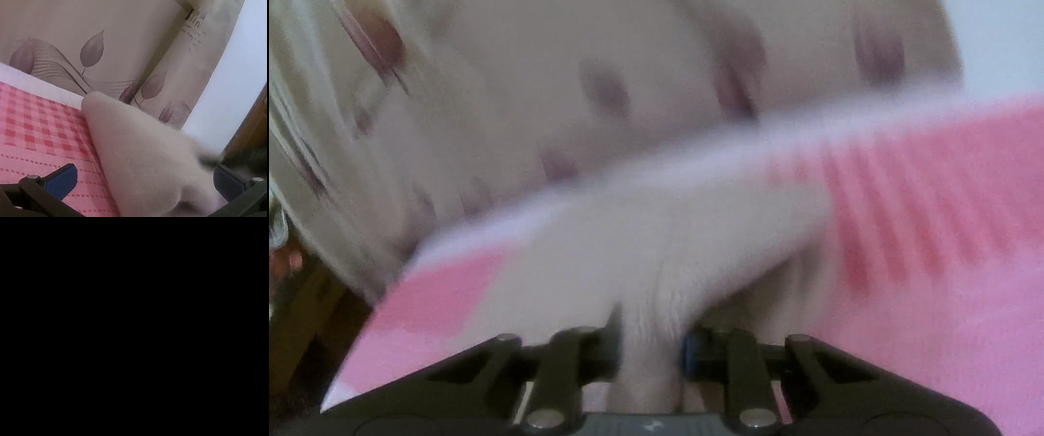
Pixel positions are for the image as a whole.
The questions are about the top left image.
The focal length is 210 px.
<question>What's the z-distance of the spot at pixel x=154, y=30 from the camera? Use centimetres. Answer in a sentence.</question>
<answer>The spot at pixel x=154, y=30 lies at roughly 48.9 cm from the camera.</answer>
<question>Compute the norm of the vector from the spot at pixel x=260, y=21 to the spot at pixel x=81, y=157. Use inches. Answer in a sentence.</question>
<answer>The Euclidean distance from the spot at pixel x=260, y=21 to the spot at pixel x=81, y=157 measures 30.5 in.</answer>
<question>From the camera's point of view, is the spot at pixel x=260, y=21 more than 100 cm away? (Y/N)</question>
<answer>N</answer>
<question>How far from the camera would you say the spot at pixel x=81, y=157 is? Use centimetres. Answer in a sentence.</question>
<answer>In camera coordinates, the spot at pixel x=81, y=157 has a depth of 25.5 cm.</answer>
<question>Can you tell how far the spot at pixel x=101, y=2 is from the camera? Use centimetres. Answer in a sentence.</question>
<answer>The distance from the camera to the spot at pixel x=101, y=2 is 40.6 cm.</answer>
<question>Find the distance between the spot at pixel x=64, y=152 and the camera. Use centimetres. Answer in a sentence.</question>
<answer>From the lens, the spot at pixel x=64, y=152 is about 24.2 cm away.</answer>
